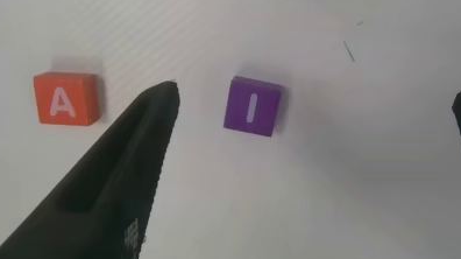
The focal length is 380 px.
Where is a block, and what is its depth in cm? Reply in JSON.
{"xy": [64, 89], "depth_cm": 21.4}
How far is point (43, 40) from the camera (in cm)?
22.0
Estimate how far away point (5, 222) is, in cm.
25.6
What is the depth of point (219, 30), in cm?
21.8
